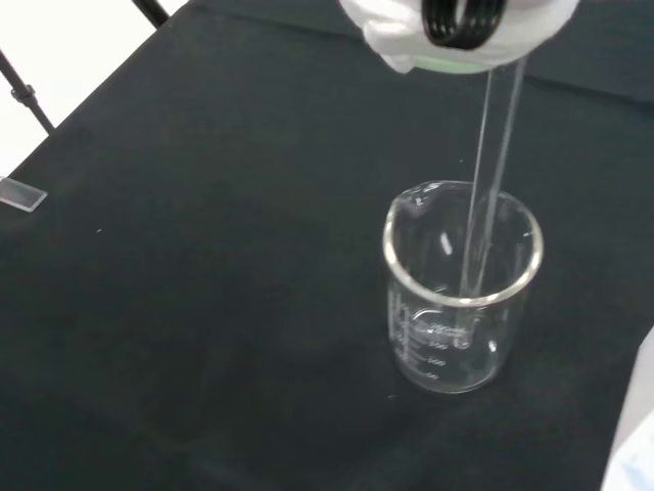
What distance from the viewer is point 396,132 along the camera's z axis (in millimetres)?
456

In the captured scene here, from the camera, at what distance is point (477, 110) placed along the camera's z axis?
462 millimetres

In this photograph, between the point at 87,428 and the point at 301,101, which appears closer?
the point at 87,428

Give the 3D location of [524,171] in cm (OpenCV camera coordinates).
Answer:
(13.1, -5.1, 42.2)

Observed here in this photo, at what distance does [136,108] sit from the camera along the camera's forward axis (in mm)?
496

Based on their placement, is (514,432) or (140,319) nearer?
(514,432)

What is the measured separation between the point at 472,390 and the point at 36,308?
10.46 inches

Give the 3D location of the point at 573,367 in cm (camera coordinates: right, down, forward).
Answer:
(13.0, 6.5, 33.5)

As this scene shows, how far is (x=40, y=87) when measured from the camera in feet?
3.773

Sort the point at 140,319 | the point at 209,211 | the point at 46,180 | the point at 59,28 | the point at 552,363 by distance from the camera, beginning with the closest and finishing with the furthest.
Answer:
the point at 552,363 → the point at 140,319 → the point at 209,211 → the point at 46,180 → the point at 59,28

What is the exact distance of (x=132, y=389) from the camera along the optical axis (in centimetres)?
35.0

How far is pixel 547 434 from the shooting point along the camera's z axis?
31.5 centimetres

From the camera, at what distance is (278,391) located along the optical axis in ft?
1.121

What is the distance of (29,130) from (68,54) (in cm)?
16.6

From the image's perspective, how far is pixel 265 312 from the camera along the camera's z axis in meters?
0.373

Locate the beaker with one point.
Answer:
(459,298)

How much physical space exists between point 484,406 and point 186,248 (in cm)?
20.9

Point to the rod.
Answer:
(491,173)

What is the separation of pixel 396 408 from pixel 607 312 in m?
0.132
